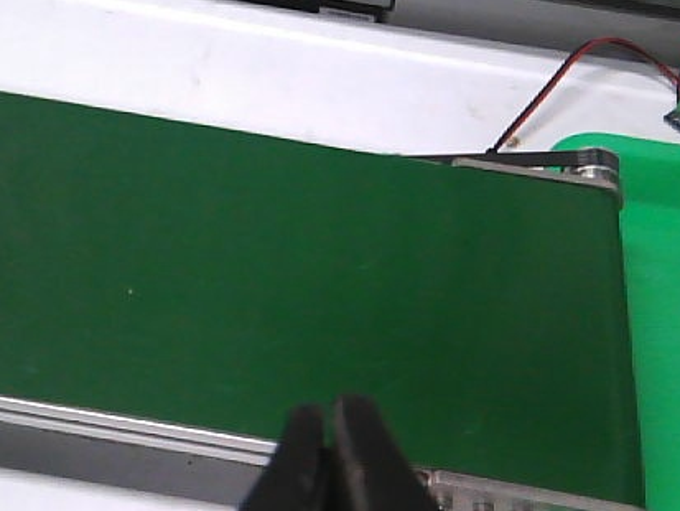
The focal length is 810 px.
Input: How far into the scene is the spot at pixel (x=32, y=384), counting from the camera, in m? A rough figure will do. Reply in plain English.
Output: Seen from the camera, the spot at pixel (x=32, y=384) lies at a depth of 0.29 m.
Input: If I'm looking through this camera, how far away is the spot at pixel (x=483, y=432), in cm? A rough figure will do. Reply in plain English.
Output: The camera sees the spot at pixel (x=483, y=432) at a depth of 30 cm.
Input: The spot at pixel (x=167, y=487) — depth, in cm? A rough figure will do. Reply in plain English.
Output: The camera is separated from the spot at pixel (x=167, y=487) by 33 cm.
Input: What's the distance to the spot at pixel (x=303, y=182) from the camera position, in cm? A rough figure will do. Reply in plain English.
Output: The camera is separated from the spot at pixel (x=303, y=182) by 36 cm.
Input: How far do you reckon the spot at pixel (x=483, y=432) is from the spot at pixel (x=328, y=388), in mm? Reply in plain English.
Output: The vector from the spot at pixel (x=483, y=432) to the spot at pixel (x=328, y=388) has a length of 58 mm.
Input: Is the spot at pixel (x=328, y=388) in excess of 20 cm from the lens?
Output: Yes
